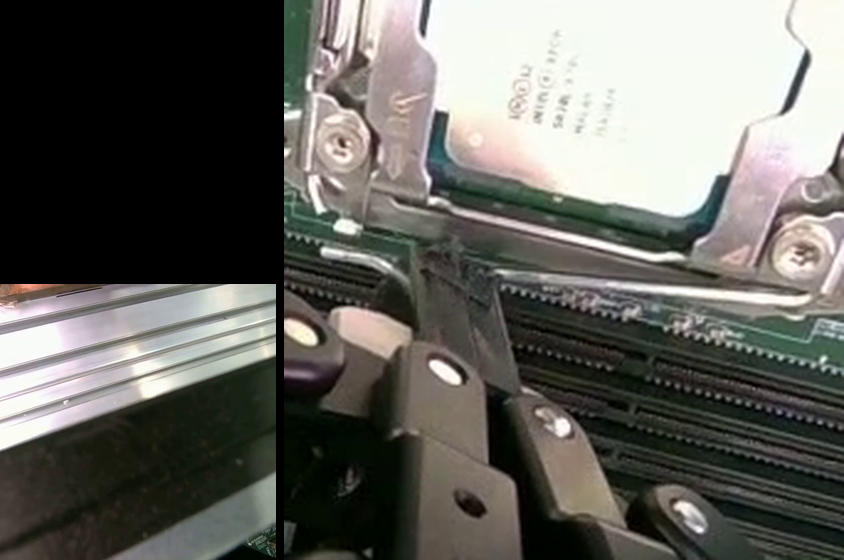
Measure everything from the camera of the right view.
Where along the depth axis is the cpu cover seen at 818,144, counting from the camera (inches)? 5.6 inches
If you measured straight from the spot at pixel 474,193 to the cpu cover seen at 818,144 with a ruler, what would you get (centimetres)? 4.8 centimetres
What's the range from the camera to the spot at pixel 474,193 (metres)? 0.151 metres
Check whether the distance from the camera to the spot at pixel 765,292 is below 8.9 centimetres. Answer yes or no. no
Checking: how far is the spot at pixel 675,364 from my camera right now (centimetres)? 16.5 centimetres
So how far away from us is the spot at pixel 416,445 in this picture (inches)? 3.9 inches
